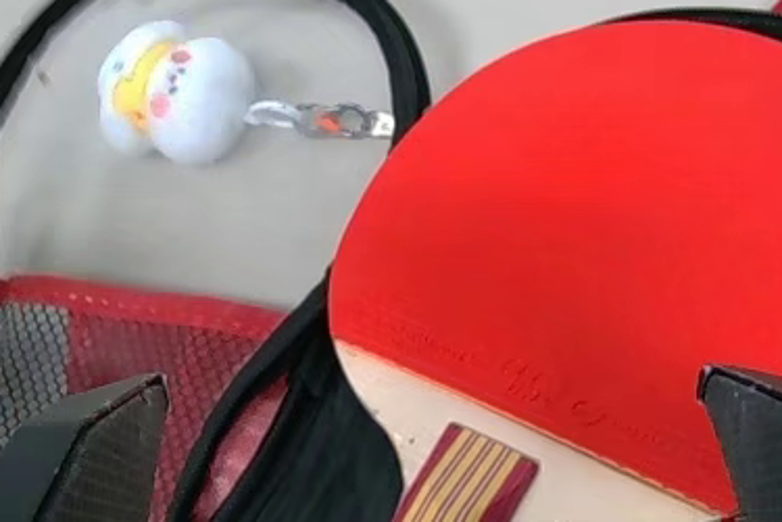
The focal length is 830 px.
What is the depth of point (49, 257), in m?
0.34
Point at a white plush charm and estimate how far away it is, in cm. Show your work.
Location: (176, 95)
Edges: (98, 78), (248, 104)
Apparent size = sqrt((248 - 98)**2 + (104 - 78)**2) = 152 px
Physical size ~ 6.2 cm
Depth = focal length * physical size / apparent size = 830 * 6.2 / 152 = 33.9 cm
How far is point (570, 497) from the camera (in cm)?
20.4
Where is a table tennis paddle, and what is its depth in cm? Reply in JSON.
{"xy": [482, 330], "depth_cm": 23.6}
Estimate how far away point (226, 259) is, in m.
0.30
